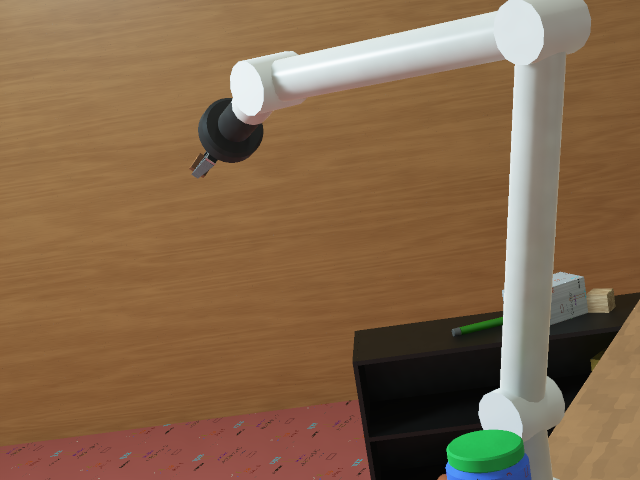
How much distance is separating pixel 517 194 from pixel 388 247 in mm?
3020

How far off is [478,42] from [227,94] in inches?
118.21

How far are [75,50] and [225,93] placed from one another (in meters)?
0.496

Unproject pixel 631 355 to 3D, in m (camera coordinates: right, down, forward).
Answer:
(0.438, 0.162, 1.847)

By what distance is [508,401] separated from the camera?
132.8cm

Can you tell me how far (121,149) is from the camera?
424.7cm

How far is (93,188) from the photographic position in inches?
168.53

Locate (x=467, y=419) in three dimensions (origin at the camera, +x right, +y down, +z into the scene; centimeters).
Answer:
(27.1, 33.0, 241.6)

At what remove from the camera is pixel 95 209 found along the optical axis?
4.296 metres

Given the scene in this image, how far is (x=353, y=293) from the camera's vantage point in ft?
14.166

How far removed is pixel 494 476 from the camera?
3.976ft

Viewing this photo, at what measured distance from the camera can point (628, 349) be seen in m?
1.874

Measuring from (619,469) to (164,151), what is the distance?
293.5cm

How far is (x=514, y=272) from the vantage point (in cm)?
128.8

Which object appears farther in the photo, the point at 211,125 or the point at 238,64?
the point at 211,125

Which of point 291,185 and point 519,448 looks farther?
point 291,185

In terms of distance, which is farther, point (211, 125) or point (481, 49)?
point (211, 125)

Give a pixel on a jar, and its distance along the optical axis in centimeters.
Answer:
(487, 457), 121.1 centimeters
